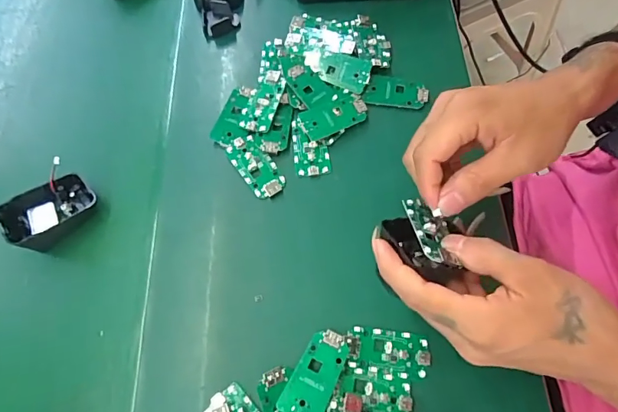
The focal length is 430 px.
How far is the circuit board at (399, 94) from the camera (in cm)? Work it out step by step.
Edges: (365, 89), (429, 95)
True size ≈ 6.2 cm
Size in pixels = √((429 − 365)² + (95 − 89)²) = 64 px
Depth = focal length × true size ÷ size in pixels = 430 × 6.2 ÷ 64 = 41.7 cm
